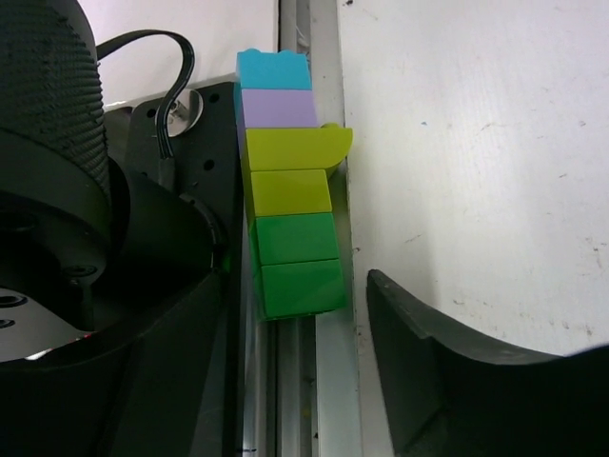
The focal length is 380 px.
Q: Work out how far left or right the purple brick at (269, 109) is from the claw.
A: 10 millimetres to the left
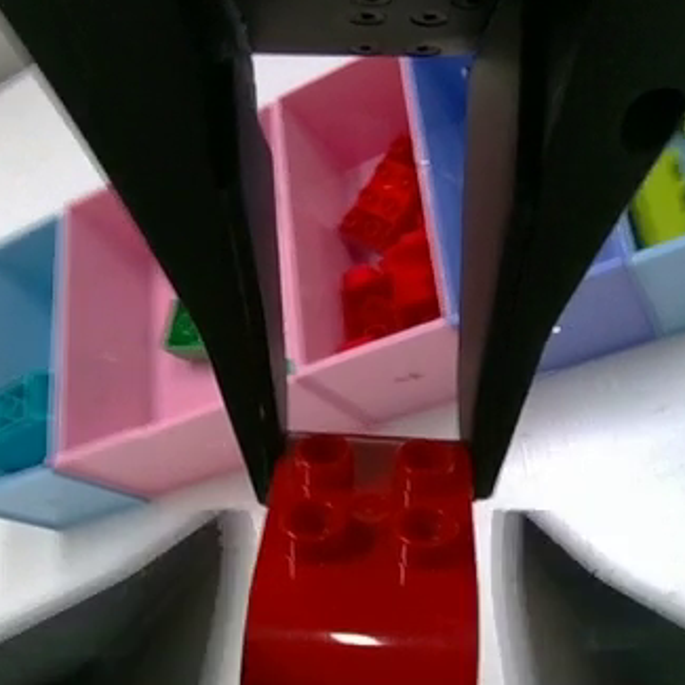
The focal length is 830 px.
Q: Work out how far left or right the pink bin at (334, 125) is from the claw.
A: 28 millimetres to the left
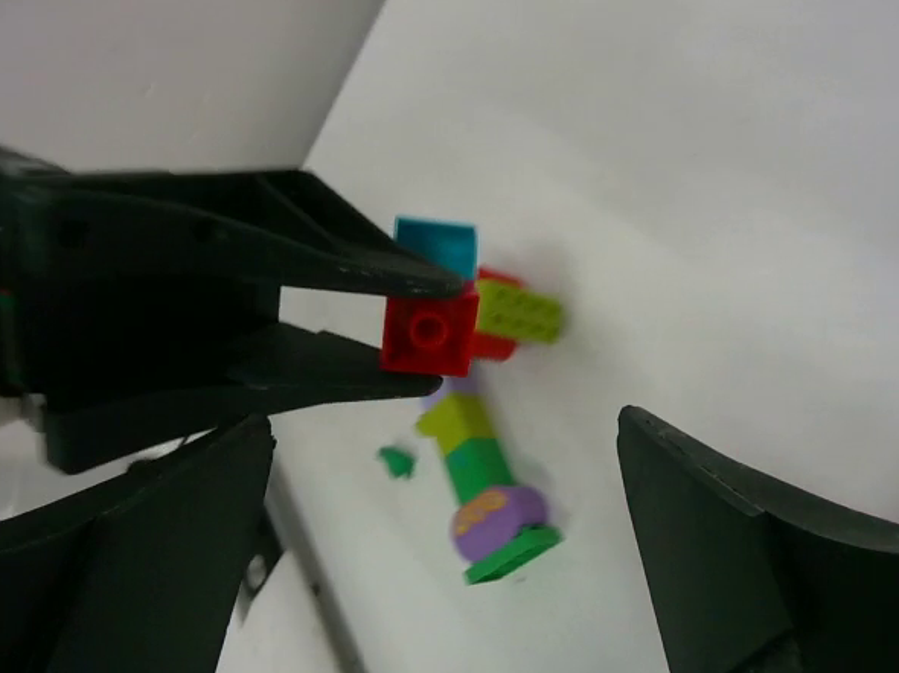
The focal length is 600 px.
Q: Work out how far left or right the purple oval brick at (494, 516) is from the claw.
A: 25 millimetres to the right
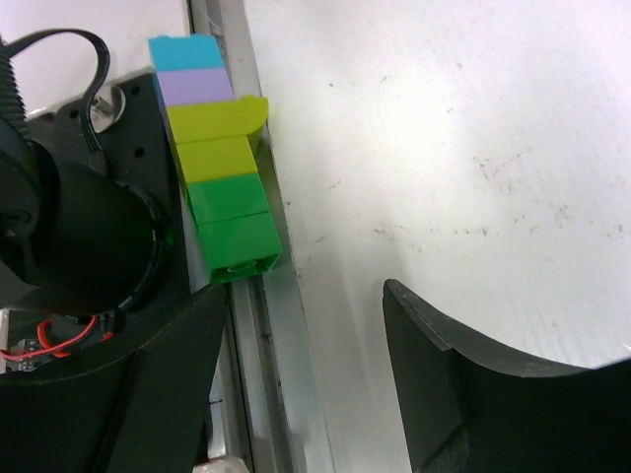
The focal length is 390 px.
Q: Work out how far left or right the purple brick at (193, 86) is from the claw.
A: 52 millimetres to the left
